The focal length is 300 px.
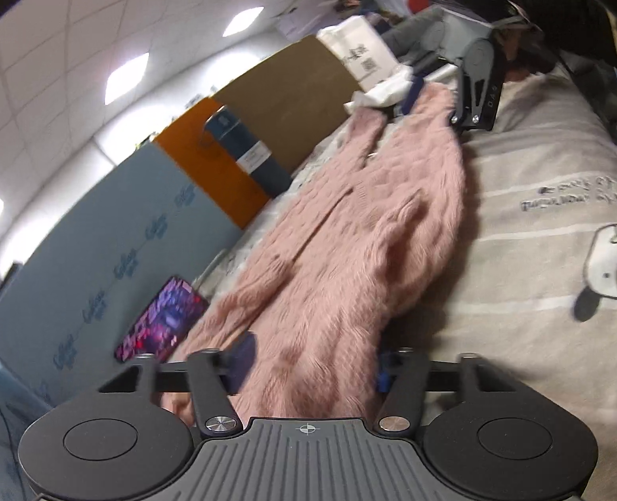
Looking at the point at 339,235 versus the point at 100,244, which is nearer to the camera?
the point at 339,235

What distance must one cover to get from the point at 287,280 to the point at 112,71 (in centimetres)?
355.8

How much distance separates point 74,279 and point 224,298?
0.892 ft

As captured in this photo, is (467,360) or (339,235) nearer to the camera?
(467,360)

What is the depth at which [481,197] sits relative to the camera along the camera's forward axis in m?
0.179

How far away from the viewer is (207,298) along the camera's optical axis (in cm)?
43.1

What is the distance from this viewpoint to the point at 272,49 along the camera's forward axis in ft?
16.309

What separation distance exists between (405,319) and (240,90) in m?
0.667

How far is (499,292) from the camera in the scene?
12.5 centimetres

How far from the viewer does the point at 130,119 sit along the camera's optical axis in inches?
135.33

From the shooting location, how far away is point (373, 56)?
842 millimetres

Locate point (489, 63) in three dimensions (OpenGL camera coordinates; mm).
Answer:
(147, 155, -172)

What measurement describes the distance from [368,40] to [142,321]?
3.345ft

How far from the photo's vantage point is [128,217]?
0.421 meters

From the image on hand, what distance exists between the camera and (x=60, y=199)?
2.804m

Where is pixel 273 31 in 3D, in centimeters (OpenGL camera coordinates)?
(-73.9, 467.1, -501.5)

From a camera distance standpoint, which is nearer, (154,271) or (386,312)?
(386,312)

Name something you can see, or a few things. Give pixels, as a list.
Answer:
- fuzzy pink cable-knit sweater (348, 246)
